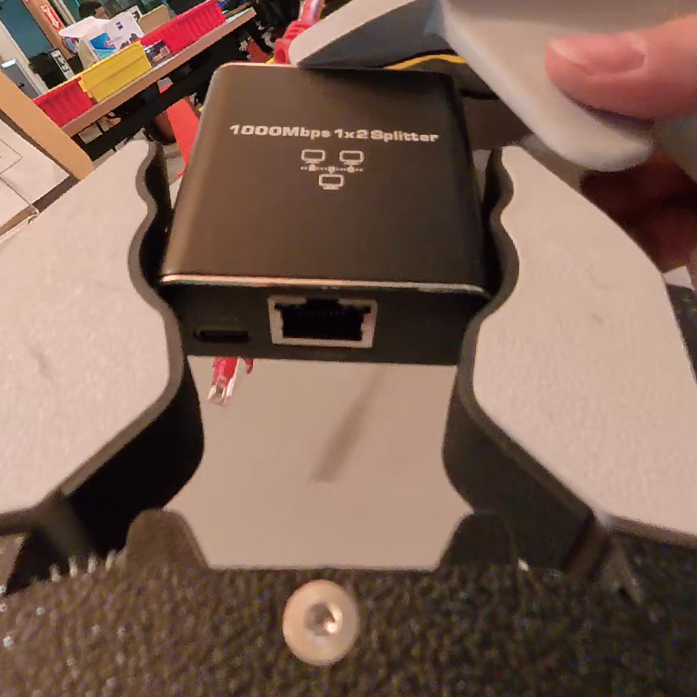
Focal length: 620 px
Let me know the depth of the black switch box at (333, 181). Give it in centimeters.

10.5

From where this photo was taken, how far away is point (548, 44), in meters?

0.109

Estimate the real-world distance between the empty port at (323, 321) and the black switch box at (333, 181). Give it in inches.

1.0

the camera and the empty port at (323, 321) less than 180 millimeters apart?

Yep.

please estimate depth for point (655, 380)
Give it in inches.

3.1

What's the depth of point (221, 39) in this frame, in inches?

81.4

